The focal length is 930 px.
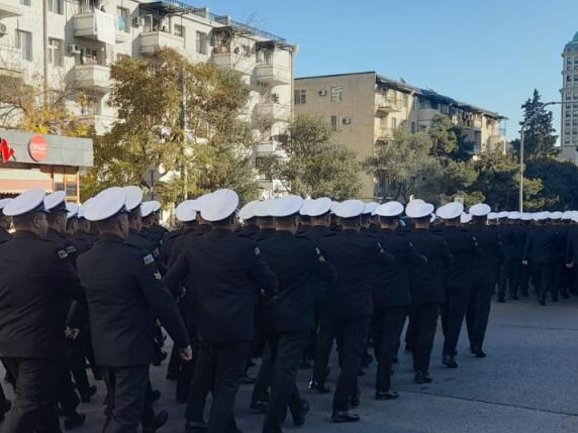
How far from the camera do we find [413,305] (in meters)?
10.2

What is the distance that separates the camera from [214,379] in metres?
6.57

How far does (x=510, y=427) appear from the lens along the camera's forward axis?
25.8 ft

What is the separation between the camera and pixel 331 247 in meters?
8.55

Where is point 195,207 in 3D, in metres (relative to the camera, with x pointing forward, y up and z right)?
(10.53, 0.10, -1.07)

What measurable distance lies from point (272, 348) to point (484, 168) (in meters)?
61.5

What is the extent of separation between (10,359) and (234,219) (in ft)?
7.26

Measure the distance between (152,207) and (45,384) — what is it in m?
5.91

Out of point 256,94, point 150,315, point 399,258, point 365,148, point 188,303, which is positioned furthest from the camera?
point 365,148

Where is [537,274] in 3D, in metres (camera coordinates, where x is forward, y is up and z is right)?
(18.89, -1.16, 4.88)

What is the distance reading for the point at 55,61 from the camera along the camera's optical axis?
45110 mm

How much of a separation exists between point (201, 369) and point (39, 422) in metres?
1.82

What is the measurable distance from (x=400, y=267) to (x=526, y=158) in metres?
70.8

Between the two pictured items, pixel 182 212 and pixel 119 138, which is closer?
pixel 182 212

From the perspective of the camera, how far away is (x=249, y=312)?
6.64 metres

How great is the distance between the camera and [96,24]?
4571 cm

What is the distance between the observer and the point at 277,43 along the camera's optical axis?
63086mm

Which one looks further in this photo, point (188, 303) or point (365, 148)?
point (365, 148)

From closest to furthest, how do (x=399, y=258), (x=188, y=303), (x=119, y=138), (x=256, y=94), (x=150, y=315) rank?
(x=150, y=315)
(x=188, y=303)
(x=399, y=258)
(x=119, y=138)
(x=256, y=94)

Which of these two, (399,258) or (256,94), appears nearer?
(399,258)

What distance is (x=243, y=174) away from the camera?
4317 cm

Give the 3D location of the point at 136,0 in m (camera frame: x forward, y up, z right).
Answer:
(50.63, 11.77, -8.32)

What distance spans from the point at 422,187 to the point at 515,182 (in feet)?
28.1
